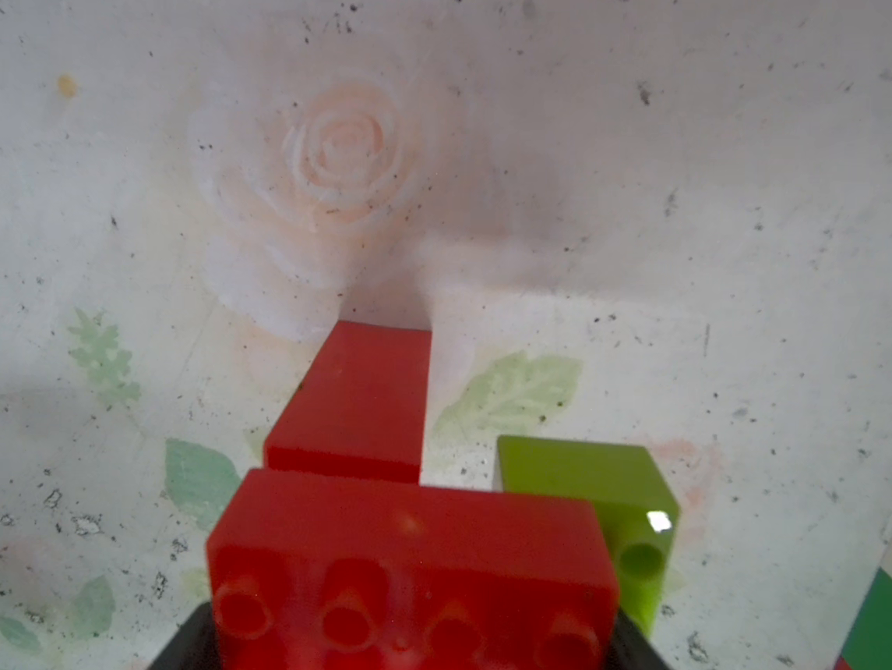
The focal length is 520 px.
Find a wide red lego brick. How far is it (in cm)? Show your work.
Location: (428, 603)
Edge pixels: (210, 578), (610, 634)
Apparent size = √((610 - 210)² + (634 - 578)²) = 404 px
Actual size ≈ 6.2 cm
Depth = focal length × actual size / apparent size = 520 × 6.2 / 404 = 8.0 cm
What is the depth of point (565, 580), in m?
0.078
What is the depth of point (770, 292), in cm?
16.4
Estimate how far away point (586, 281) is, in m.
0.168
